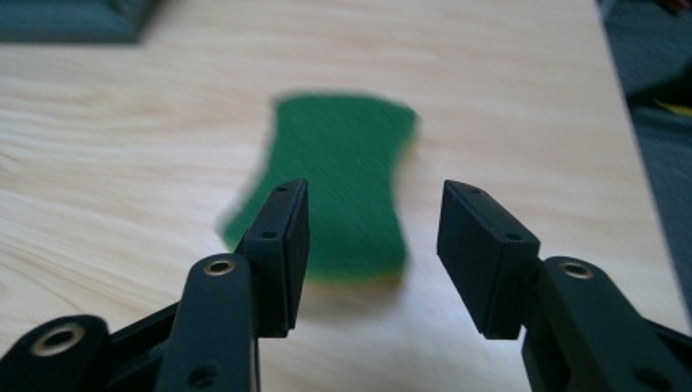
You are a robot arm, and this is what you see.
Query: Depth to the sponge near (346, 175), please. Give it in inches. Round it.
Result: 6 in
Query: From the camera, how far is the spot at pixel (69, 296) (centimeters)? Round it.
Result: 15 cm
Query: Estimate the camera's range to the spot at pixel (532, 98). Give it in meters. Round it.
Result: 0.22 m
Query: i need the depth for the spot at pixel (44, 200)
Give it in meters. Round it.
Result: 0.19 m
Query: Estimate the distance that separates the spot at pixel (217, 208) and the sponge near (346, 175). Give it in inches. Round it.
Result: 3 in
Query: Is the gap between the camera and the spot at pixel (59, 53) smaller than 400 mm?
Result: yes
